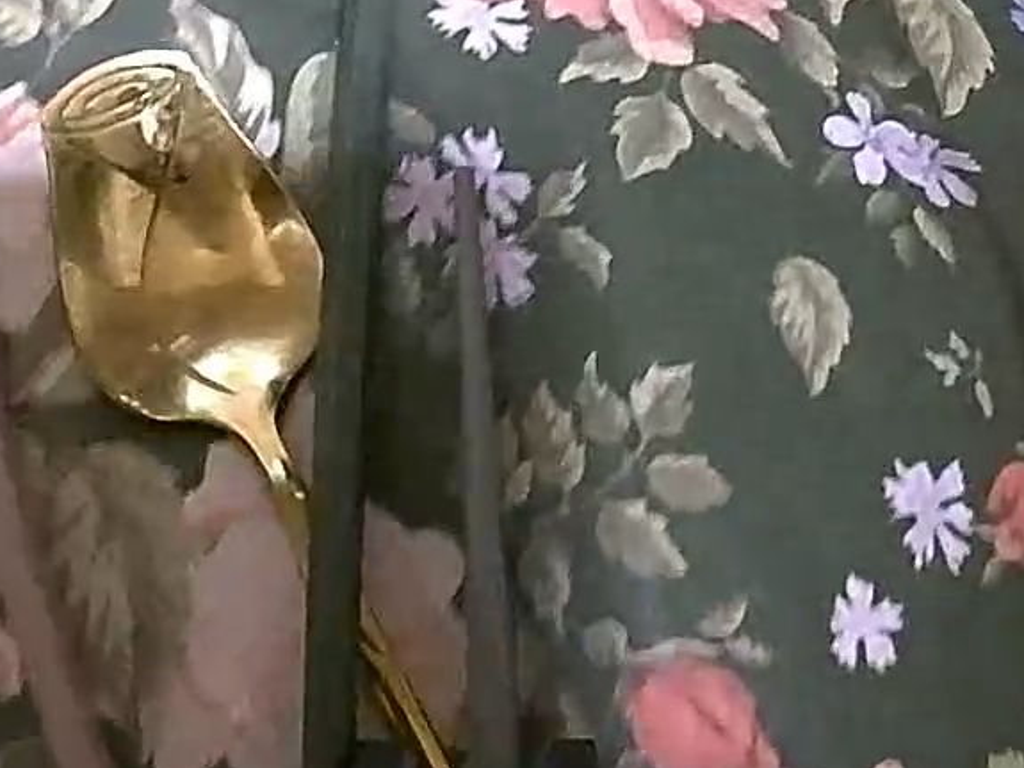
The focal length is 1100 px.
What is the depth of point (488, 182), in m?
0.146
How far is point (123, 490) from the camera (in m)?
0.130
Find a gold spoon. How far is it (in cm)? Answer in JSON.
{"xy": [193, 273], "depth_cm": 13.1}
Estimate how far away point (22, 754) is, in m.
0.120
